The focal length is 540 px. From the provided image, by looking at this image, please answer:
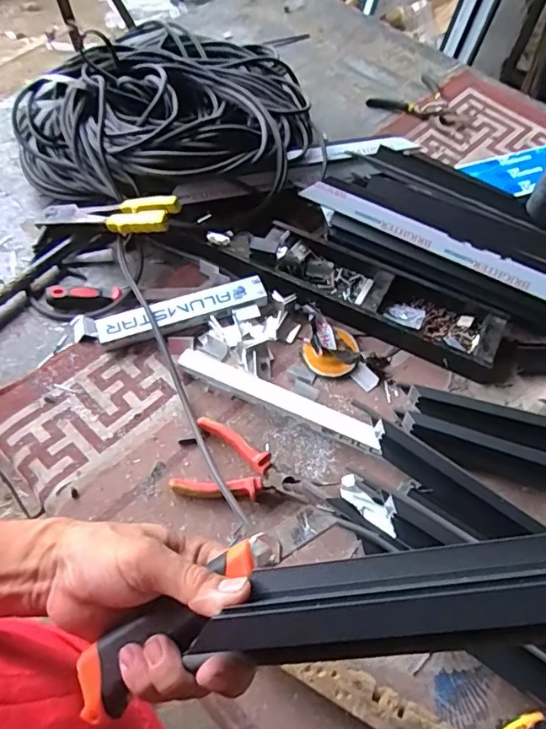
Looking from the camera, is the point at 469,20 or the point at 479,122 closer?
the point at 479,122

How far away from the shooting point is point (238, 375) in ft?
2.358

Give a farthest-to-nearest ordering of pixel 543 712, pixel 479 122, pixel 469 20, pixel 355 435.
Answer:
pixel 469 20 → pixel 479 122 → pixel 355 435 → pixel 543 712

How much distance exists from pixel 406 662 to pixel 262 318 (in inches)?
18.09

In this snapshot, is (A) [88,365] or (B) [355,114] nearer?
(A) [88,365]

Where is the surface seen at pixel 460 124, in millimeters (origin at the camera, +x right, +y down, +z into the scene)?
(353, -451, 1014)

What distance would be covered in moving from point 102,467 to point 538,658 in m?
0.515

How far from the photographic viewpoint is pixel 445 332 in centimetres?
77.1

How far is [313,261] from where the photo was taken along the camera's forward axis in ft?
2.723

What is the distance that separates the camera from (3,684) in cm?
29.0

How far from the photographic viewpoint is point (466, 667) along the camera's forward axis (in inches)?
22.40

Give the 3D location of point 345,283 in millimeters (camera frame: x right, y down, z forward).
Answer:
(111, -125, 829)

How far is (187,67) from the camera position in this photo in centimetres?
88.0

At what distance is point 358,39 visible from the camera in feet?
3.795

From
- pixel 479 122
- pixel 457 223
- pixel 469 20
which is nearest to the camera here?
pixel 457 223

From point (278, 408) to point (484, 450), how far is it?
0.868 feet

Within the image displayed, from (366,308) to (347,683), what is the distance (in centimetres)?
46.0

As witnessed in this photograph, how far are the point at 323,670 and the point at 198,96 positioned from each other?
854 mm

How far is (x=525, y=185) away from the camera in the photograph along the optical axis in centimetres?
92.3

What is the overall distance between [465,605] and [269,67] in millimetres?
922

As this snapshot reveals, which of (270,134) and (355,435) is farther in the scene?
(270,134)

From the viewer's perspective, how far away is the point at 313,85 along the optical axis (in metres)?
1.076

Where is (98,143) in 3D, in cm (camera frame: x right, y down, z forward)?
(-25.9, -32.8, 79.8)
